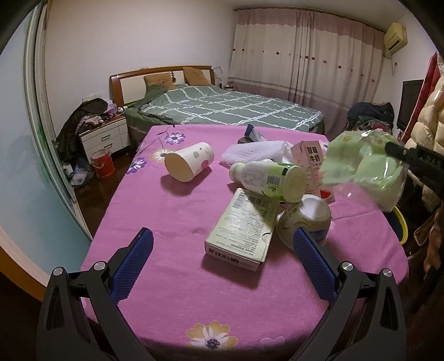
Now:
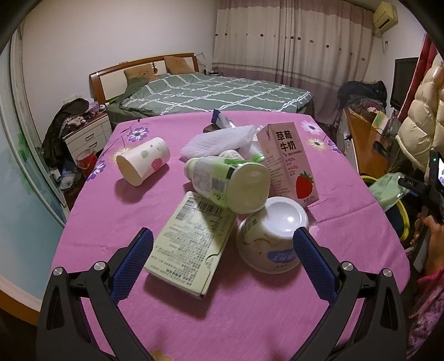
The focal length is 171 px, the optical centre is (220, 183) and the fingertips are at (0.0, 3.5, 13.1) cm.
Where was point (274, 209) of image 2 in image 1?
[307, 202]
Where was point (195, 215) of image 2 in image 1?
[248, 205]
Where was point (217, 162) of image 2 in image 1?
[270, 164]
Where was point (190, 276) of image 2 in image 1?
[251, 248]
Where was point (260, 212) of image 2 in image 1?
[299, 204]
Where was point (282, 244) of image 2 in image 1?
[316, 226]
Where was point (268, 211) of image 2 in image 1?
[304, 203]
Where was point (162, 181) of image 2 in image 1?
[207, 180]
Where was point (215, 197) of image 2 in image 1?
[270, 189]
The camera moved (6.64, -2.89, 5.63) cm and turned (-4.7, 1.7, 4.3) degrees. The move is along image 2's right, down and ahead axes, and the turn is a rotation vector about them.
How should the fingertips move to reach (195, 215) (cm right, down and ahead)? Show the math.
Same point in image 1: (248, 205)
Lens distortion: small
With the camera's turn undone = (248, 205) rotated by (4.7, -1.7, -4.3) degrees = (244, 189)
Shift in x = 244 − 195 = 49 px
Pixels from centre = 244 − 220 = 24 px
Depth = (focal length × move right − pixels from centre × move ahead) / shift = (171 × 6.64 − 24 × 5.63) / 49 = (1135.44 − 135.12) / 49 = 1000.32 / 49 = 20.4 cm
Right of the camera = (x − centre x) × depth / focal length = (195 − 220) × 20.4 / 171 = -3.0 cm
Down from the camera = (y − centre y) × depth / focal length = (215 − 183) × 20.4 / 171 = 3.8 cm
From the fingertips = (right, down, depth) − fingertips = (-3.0, 3.8, 20.4) − (0.0, 3.5, 13.1) = (-3.0, 0.3, 7.3) cm
Is that point where the fingertips would close? no
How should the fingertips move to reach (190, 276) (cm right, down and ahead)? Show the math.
Same point in image 1: (251, 248)
Lens distortion: too large to triangulate
Estimated depth ≈ 14.6 cm
Right of the camera ≈ -2.8 cm
Down from the camera ≈ 9.0 cm
From the fingertips = (right, down, depth) − fingertips = (-2.8, 9.0, 14.6) − (0.0, 3.5, 13.1) = (-2.8, 5.5, 1.5) cm
Is that point where the fingertips would close? no
